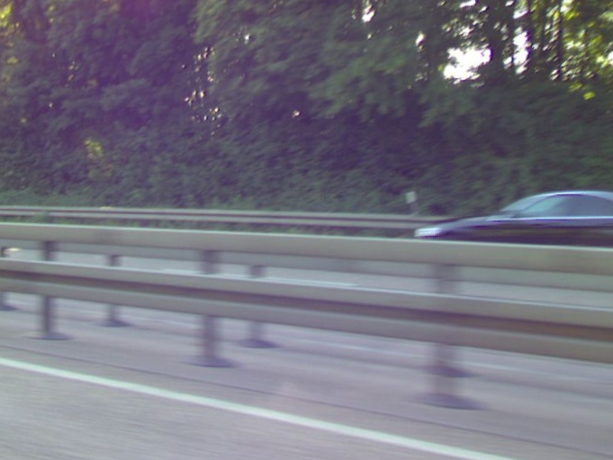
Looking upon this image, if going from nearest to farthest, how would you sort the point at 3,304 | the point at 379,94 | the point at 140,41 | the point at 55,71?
the point at 3,304, the point at 379,94, the point at 140,41, the point at 55,71

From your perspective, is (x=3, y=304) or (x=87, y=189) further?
(x=87, y=189)

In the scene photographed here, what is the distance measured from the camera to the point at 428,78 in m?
24.9

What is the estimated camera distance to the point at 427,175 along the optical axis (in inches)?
968

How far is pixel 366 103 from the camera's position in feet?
74.9

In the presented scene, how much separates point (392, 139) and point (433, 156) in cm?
123

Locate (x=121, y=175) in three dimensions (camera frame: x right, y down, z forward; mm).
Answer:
(-6493, -1820, 30866)

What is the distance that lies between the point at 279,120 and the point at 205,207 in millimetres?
3629

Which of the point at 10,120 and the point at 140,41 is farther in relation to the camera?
the point at 10,120

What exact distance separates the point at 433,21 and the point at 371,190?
4.78 metres

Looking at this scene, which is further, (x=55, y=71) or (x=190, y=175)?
(x=55, y=71)

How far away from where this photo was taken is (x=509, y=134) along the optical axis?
23.5 metres

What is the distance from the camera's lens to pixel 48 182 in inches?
1340

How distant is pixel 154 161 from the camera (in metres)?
29.6

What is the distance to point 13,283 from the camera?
318 inches

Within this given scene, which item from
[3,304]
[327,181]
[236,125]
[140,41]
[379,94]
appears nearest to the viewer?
[3,304]

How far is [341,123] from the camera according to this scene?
24909mm

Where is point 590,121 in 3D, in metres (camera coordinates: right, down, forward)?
(6.76, -2.63, 23.21)

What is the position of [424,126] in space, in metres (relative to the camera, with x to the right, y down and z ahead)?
(2.77, -2.45, 22.41)

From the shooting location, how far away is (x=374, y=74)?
22.9 meters

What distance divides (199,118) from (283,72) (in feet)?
23.7

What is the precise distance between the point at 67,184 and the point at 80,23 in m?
7.13

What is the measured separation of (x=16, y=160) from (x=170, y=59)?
879 cm
